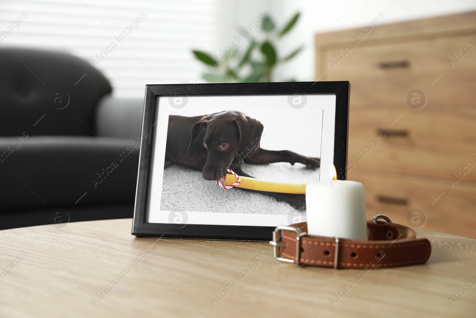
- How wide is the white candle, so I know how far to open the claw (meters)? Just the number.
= 0.057
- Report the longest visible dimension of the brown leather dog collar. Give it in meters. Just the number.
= 0.137
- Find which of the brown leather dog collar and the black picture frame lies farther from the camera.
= black picture frame
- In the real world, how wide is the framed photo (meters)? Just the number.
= 0.240
